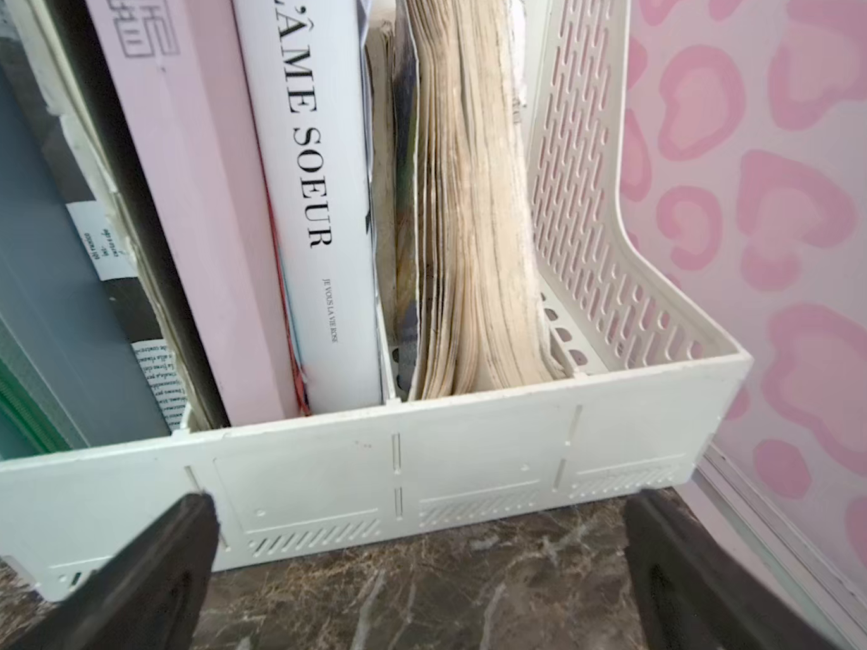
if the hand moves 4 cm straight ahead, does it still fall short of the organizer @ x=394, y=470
Yes.
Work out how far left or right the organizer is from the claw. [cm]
Left 0.9 cm.
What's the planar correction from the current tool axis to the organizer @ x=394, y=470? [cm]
Left 0.9 cm and down 6.5 cm.
